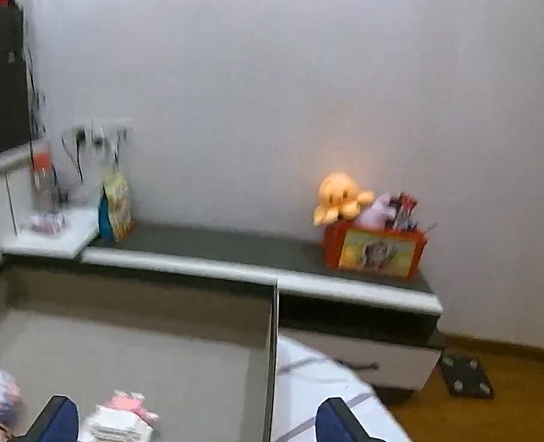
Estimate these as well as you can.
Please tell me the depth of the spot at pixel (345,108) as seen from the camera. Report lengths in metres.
Close to 1.2m.
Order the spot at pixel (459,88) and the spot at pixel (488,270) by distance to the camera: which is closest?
The nearer one is the spot at pixel (459,88).
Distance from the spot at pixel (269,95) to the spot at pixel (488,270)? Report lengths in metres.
The distance is about 1.1m.
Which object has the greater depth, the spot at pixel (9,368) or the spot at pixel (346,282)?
The spot at pixel (346,282), it's more distant.
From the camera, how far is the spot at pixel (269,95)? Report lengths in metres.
It's 1.2m away.
